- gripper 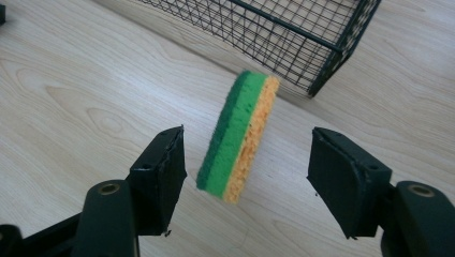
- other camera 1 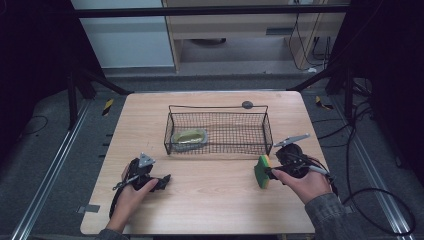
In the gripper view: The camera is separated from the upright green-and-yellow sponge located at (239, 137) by 12.5cm.
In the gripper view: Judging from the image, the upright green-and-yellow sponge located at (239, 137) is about 7.6cm long.
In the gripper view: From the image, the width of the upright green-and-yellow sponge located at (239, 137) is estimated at 2.5cm.
